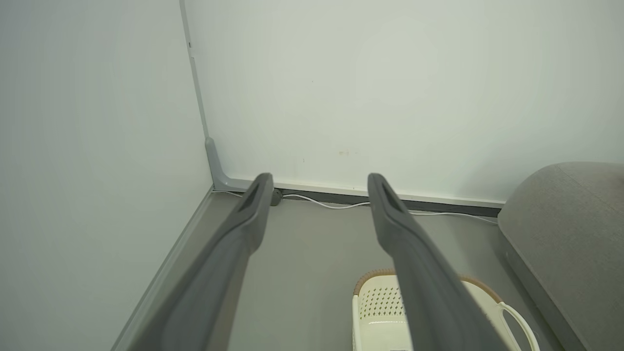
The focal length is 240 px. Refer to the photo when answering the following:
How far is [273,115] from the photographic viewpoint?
62.8 cm

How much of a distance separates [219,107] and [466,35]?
60.2cm

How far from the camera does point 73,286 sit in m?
0.292

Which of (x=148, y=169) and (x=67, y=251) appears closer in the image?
(x=67, y=251)

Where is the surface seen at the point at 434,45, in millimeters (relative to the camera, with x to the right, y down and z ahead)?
(274, -275, 518)

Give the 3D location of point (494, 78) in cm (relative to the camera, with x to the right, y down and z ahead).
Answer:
(43.5, -21.6, 54.9)

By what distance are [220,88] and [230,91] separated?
2.6 cm

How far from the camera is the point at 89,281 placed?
0.316m

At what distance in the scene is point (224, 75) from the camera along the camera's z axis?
1.873 ft

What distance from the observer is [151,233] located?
44.6cm

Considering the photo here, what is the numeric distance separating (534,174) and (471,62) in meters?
0.310

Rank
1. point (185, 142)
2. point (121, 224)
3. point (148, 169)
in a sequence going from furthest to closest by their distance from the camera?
point (185, 142) → point (148, 169) → point (121, 224)

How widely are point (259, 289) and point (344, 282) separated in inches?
7.78

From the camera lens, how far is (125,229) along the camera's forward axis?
0.379 metres

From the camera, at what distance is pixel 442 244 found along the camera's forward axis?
66.5cm

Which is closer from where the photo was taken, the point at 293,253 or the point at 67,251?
the point at 67,251

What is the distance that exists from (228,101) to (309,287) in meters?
0.495

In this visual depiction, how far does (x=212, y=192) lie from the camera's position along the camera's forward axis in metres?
0.769

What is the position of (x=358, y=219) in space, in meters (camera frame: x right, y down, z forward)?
(0.144, 0.154, 0.725)

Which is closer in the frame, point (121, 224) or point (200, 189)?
point (121, 224)

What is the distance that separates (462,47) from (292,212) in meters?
0.603

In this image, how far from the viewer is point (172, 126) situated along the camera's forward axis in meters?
0.489

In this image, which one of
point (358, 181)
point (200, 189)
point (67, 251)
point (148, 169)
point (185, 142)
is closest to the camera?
point (67, 251)
